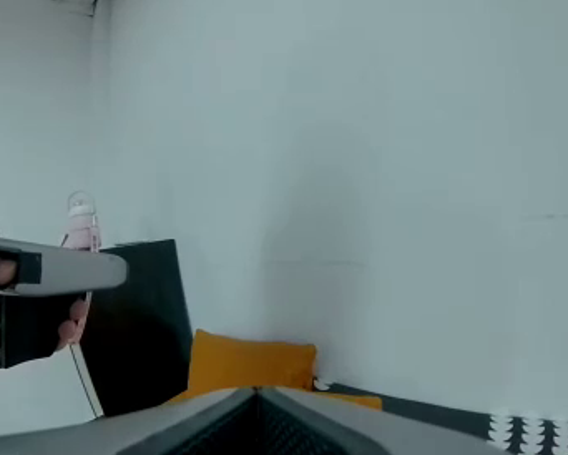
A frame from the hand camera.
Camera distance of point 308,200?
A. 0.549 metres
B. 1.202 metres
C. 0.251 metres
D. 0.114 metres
A.
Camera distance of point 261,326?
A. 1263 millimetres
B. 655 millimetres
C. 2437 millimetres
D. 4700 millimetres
B.
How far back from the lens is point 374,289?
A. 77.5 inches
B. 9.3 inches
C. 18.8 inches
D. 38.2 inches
C.
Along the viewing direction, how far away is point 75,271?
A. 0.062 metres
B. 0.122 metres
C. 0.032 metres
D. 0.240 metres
B.
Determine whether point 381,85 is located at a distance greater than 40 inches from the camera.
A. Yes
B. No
B.
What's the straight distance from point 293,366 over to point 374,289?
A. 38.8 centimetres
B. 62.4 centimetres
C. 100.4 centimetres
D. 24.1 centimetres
D.
